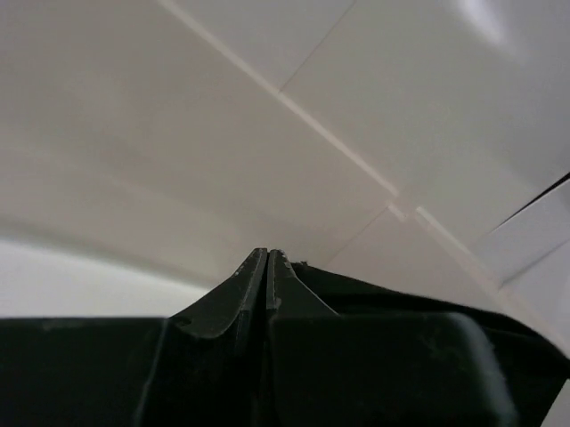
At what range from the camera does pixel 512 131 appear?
947 millimetres

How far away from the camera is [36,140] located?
600 mm

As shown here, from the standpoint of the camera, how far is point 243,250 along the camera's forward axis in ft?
3.21

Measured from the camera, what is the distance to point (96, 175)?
679mm

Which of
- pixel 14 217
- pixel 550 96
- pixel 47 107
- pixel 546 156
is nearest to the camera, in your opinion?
pixel 47 107

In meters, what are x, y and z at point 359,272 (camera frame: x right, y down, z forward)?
(0.248, 0.166, 1.062)

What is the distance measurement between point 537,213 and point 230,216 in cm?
103.7

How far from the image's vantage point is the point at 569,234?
1.27 meters

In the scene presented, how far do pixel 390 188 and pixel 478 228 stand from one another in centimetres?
46.8

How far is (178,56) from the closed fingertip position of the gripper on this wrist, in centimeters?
55.4

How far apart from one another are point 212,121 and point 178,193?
187 mm

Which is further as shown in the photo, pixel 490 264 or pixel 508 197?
pixel 490 264

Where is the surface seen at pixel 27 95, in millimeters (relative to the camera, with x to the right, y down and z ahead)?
(-404, -198, 552)

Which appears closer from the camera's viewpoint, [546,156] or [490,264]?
[546,156]

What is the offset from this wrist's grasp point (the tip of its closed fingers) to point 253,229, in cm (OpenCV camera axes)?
(-6.2, 1.2, 78.3)

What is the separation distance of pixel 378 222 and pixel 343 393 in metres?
1.07

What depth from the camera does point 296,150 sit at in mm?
802

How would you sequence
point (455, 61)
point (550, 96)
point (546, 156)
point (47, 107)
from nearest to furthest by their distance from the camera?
1. point (47, 107)
2. point (455, 61)
3. point (550, 96)
4. point (546, 156)

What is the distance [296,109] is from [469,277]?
2.135 feet

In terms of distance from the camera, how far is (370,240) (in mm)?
1065

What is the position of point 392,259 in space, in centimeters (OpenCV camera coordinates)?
(33.1, 11.9, 100.8)

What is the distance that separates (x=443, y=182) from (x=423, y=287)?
31.1 cm

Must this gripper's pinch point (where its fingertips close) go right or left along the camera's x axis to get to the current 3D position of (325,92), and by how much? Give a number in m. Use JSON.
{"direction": "right", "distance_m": 0.104}

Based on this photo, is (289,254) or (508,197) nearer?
(289,254)

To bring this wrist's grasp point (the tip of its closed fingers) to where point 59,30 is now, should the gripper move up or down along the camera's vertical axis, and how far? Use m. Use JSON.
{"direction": "up", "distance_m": 0.297}

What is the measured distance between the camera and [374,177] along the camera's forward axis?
3.065 ft

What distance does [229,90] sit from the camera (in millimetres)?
658
